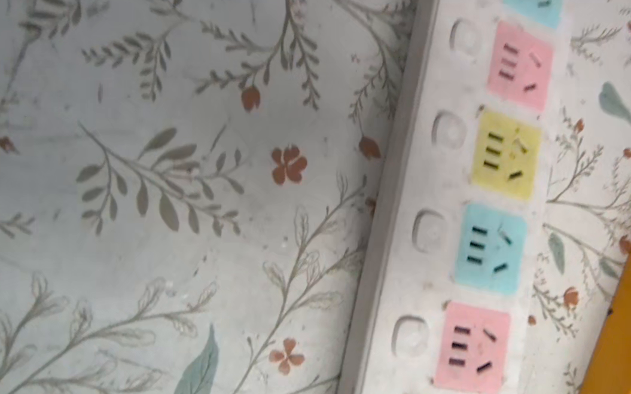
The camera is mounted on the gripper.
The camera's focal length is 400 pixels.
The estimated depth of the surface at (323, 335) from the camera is 18.7 cm.
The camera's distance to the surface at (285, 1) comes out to 19.5 cm.
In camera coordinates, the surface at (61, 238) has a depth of 17.4 cm.
